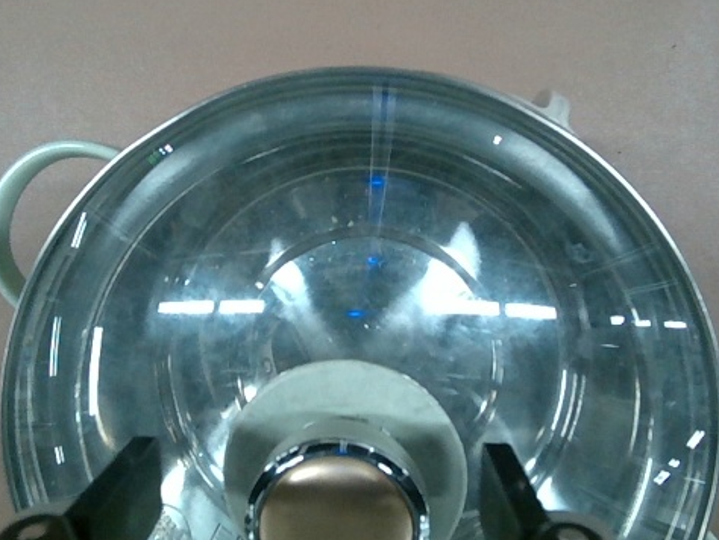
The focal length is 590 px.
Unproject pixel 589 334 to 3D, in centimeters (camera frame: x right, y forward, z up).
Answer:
(8.4, 21.6, -2.4)

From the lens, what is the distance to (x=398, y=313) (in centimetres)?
24.8

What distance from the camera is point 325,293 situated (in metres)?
0.247

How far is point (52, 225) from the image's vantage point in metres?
0.334

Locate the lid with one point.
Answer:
(369, 266)

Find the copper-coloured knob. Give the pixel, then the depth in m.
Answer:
[334,530], 0.137 m

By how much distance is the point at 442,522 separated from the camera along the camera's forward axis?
6.32 inches

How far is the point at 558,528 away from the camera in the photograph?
11.1 centimetres

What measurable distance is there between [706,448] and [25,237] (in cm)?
34.5

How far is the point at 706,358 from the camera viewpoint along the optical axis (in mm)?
185

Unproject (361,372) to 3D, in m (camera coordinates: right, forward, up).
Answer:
(0.001, 0.159, -0.027)

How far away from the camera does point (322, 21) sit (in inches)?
12.29

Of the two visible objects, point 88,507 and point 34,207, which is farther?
point 34,207

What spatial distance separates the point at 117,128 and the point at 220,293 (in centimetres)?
14.8

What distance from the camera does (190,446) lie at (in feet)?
0.797

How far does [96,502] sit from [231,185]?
0.394ft

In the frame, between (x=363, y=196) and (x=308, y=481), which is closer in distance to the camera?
(x=308, y=481)

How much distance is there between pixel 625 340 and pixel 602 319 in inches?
0.41
